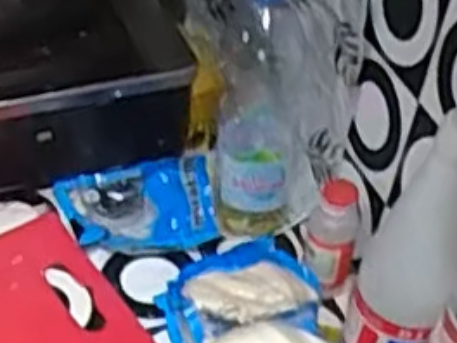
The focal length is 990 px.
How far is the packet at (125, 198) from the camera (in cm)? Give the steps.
Edge pixels: (56, 208), (211, 176)
Physical size ≈ 13.3 cm
Size in pixels = sqrt((211 - 56)^2 + (208 - 176)^2) = 158 px
Depth = focal length * physical size / size in pixels = 990 * 13.3 / 158 = 83.3 cm
